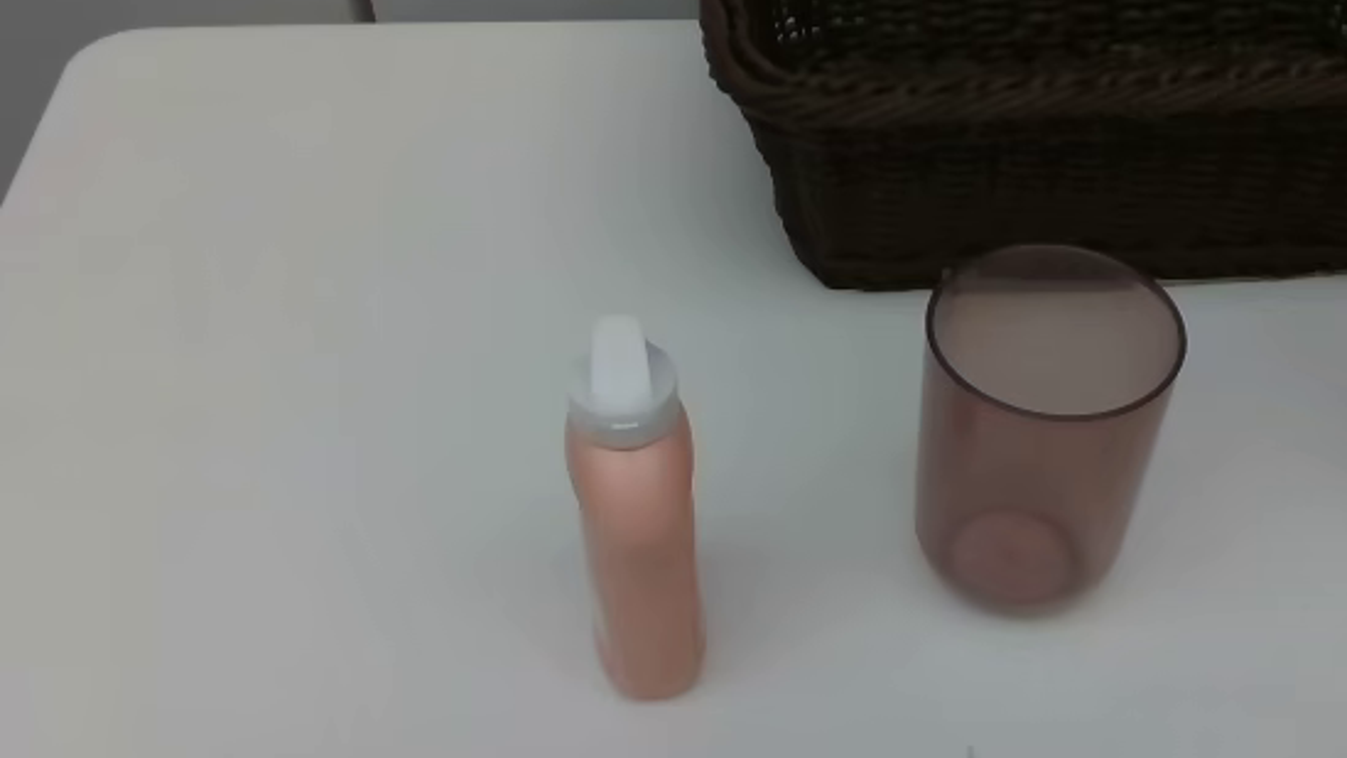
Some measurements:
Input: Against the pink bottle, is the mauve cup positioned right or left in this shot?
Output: Right
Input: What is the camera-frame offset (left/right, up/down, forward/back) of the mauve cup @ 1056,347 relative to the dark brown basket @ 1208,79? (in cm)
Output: 5.1 centimetres left; 8.5 centimetres down; 2.7 centimetres back
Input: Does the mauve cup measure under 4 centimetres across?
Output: No
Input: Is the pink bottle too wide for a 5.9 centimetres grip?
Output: No
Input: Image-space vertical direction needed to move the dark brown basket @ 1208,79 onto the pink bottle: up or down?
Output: Down
